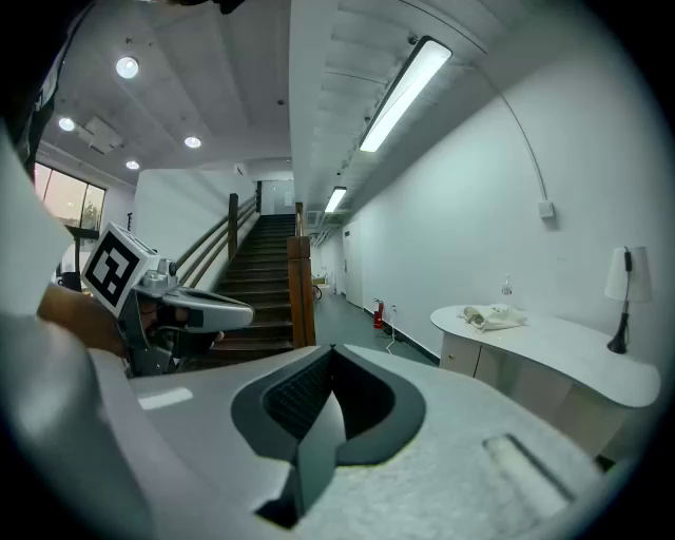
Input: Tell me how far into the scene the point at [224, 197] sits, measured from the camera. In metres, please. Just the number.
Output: 2.59
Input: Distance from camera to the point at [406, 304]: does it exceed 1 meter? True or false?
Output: True.
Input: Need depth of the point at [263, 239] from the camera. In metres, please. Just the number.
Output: 3.41
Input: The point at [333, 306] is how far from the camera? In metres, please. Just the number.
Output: 3.79
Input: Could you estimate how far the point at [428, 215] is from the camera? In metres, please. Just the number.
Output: 1.44
